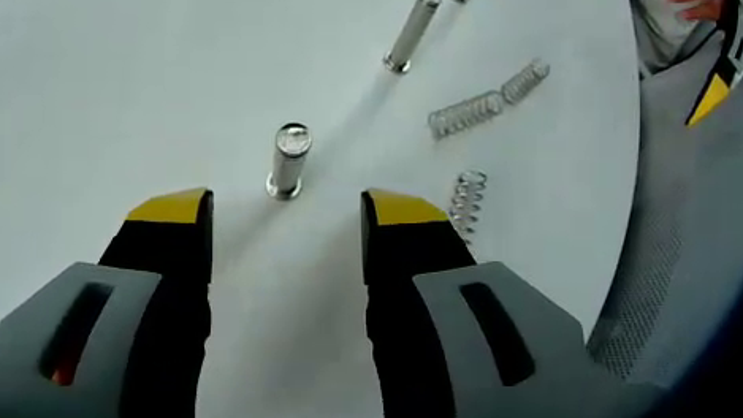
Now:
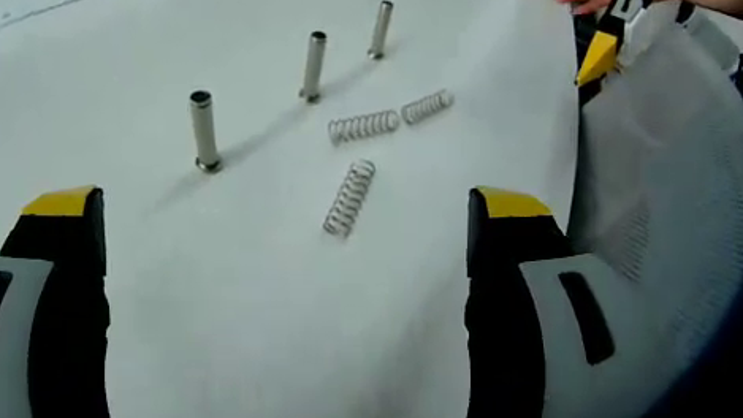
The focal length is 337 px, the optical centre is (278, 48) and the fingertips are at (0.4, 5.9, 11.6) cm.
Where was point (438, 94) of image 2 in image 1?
[533, 64]
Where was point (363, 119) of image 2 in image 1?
[465, 105]
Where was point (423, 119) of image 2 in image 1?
[521, 98]
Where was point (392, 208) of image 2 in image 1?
[500, 229]
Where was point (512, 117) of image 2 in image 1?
[599, 96]
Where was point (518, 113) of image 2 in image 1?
[604, 90]
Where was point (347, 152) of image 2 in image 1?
[449, 150]
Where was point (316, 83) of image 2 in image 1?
[410, 52]
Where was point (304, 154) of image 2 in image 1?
[403, 154]
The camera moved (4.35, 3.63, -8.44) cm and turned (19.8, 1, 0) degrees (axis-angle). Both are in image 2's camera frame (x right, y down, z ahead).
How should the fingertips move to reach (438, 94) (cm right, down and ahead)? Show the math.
In image 1: (533, 64)
Lens distortion: too large to triangulate
Depth ≈ 26.1 cm
Right of the camera ≈ 13.5 cm
Down from the camera ≈ 3.8 cm
From the fingertips = (right, down, depth) − fingertips = (13.5, 3.8, 26.1) − (0.4, 5.9, 11.6) = (13.1, -2.1, 14.5) cm
Between the fingers? no
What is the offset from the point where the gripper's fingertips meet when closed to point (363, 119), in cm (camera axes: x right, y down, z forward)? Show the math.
In image 1: (465, 105)
Lens distortion: too large to triangulate
Depth ≈ 23.4 cm
Right of the camera ≈ 6.1 cm
Down from the camera ≈ 5.1 cm
From the fingertips = (right, down, depth) − fingertips = (6.1, 5.1, 23.4) − (0.4, 5.9, 11.6) = (5.7, -0.8, 11.8) cm
Between the fingers? no
